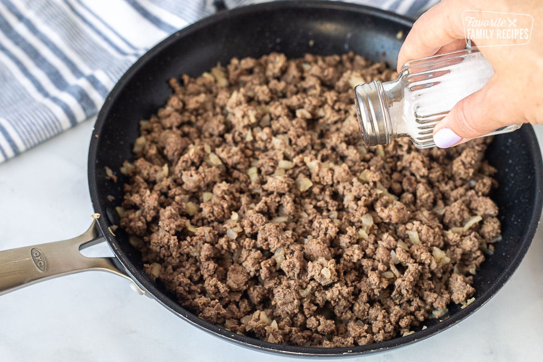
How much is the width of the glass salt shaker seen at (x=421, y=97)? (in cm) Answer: 4.1 centimeters
